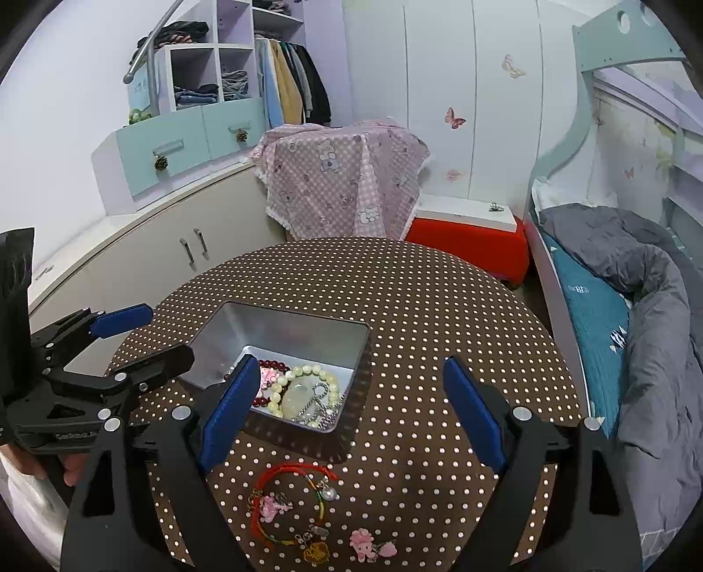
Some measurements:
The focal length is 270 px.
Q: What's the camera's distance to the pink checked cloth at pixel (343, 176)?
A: It's roughly 955 millimeters from the lens.
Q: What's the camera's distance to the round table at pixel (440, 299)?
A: It's roughly 319 millimeters from the lens.
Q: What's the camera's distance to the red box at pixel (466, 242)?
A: It's roughly 1291 millimeters from the lens.
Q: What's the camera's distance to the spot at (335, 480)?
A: It's roughly 166 millimeters from the lens.
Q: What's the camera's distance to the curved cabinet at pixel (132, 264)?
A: It's roughly 599 millimeters from the lens.
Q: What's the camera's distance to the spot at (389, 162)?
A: It's roughly 1076 millimeters from the lens.
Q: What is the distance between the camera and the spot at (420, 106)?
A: 1264 millimeters from the camera.
